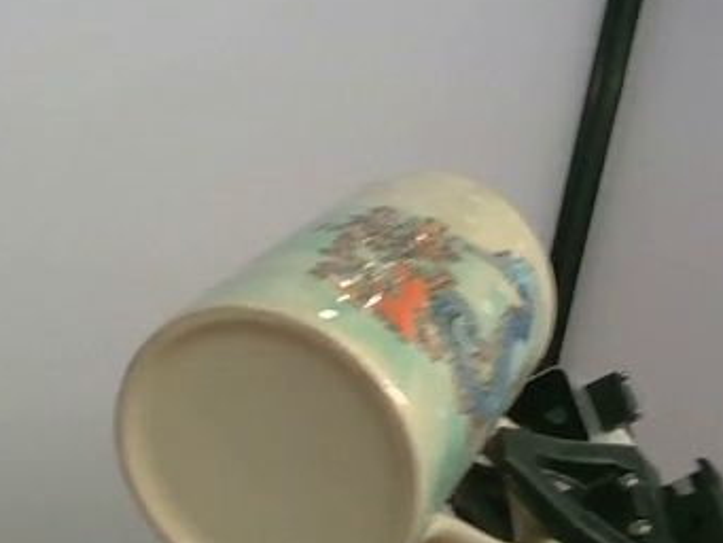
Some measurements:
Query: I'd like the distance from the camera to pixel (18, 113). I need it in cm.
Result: Roughly 53.5 cm
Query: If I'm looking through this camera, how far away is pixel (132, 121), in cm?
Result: Roughly 58.5 cm
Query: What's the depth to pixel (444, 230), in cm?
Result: Roughly 22.0 cm
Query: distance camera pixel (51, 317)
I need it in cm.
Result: Roughly 57.7 cm
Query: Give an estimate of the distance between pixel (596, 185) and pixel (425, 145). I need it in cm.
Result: Roughly 25.3 cm
